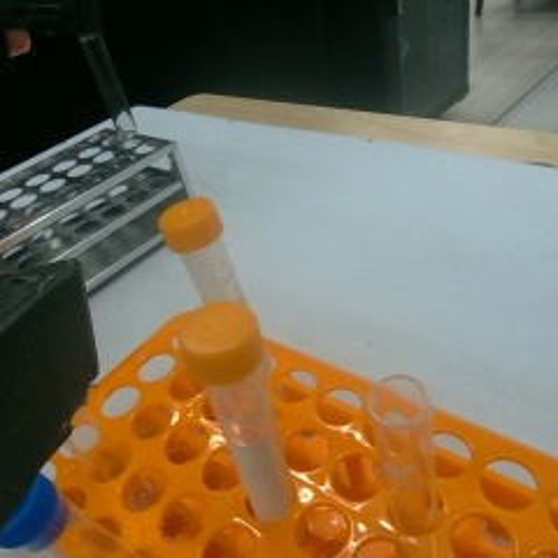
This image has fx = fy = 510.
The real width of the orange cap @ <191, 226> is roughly 0.8 inches.
